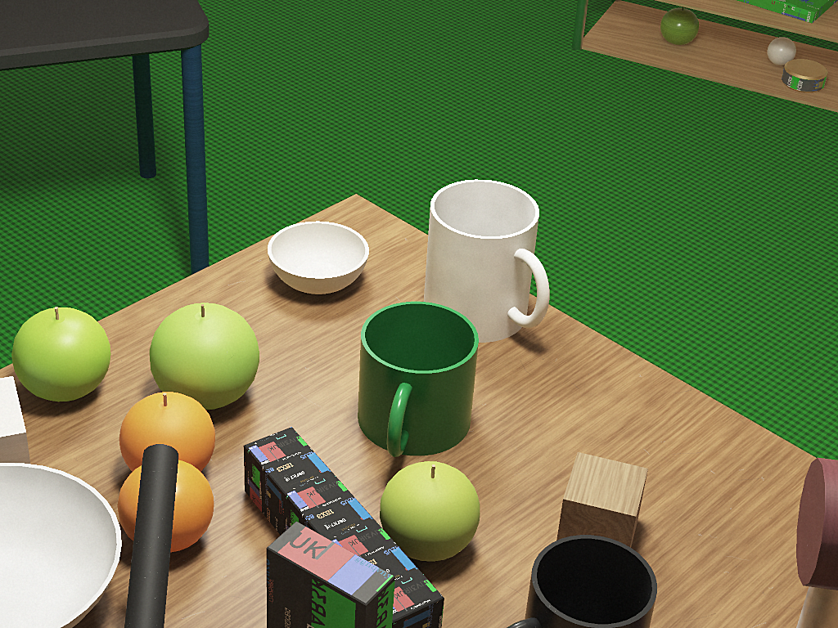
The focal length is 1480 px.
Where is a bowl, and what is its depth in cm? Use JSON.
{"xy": [317, 256], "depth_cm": 128.1}
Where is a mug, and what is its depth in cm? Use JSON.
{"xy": [485, 262], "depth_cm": 115.9}
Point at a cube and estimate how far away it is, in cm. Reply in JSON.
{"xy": [602, 499], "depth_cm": 99.5}
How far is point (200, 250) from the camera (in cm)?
219.6
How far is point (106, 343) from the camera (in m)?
1.109
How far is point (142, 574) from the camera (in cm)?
84.0
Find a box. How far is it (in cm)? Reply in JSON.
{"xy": [335, 515], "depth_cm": 97.5}
